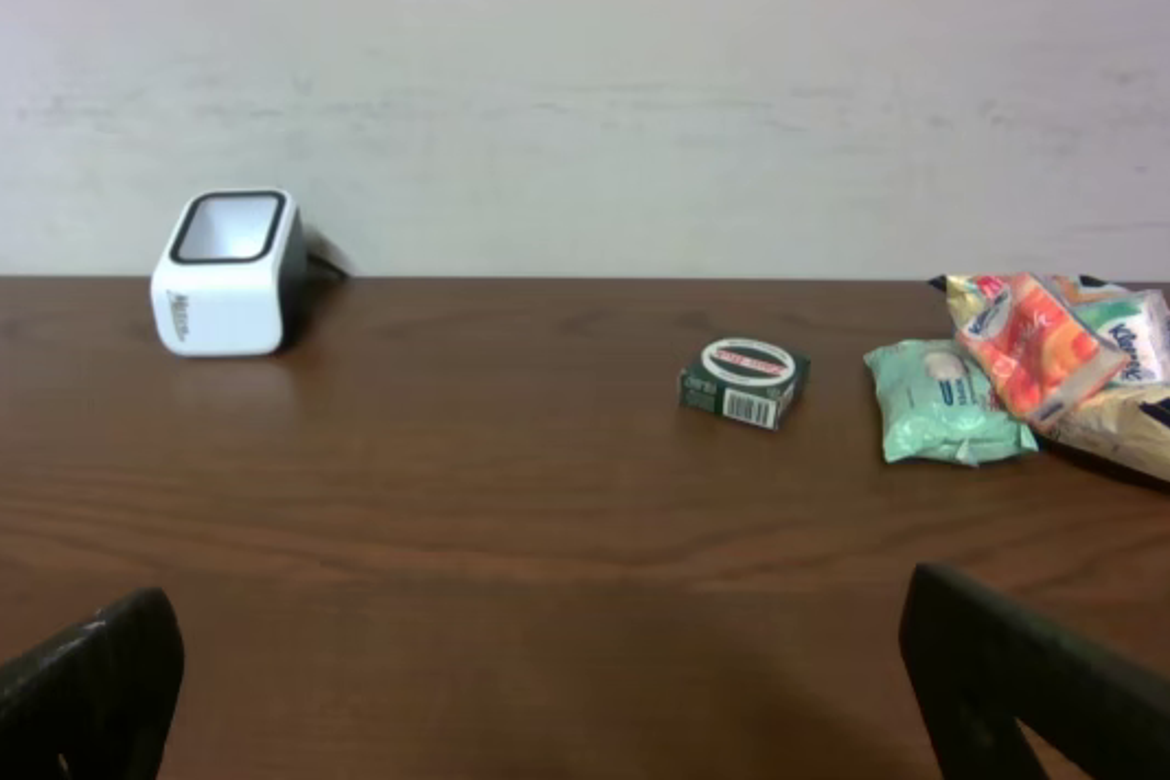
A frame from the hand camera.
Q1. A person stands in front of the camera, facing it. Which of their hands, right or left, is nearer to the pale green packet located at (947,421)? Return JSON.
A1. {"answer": "left"}

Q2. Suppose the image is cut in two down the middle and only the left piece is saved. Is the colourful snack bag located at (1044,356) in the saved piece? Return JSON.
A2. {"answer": "no"}

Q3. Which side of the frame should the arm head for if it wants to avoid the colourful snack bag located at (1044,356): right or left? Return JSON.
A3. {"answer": "left"}

